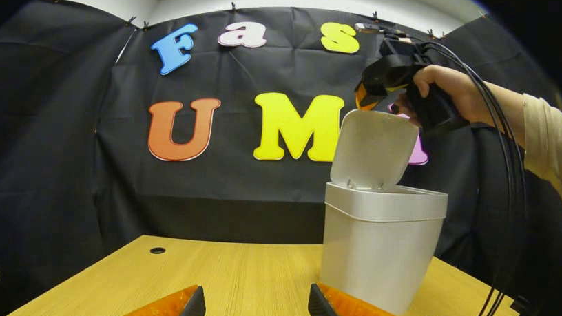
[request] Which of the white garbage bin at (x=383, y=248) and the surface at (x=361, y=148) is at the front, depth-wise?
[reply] the white garbage bin at (x=383, y=248)
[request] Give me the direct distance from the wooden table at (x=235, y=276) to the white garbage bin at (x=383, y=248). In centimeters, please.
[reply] ~34.5 cm
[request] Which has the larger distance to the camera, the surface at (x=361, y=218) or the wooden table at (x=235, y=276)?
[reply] the wooden table at (x=235, y=276)
